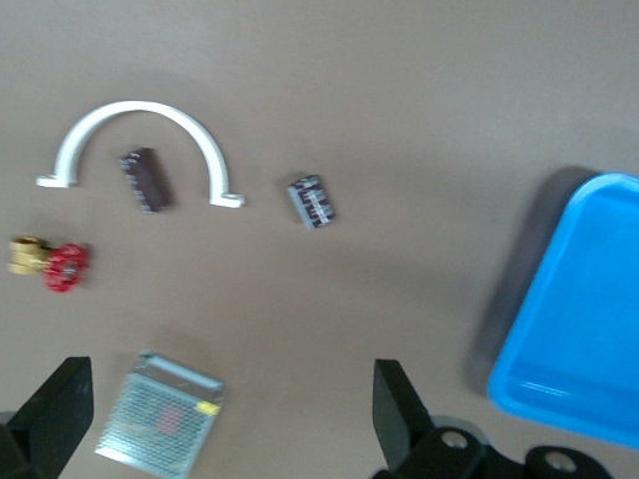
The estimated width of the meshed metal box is 4.1 in.
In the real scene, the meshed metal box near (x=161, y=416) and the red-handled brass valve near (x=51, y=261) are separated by 8.0 in, point to point.
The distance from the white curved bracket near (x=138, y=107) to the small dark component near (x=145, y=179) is 2.7 in.
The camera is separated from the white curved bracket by 17.7 in.
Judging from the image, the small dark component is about 2.5 in long.
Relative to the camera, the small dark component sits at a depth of 18.1 in.
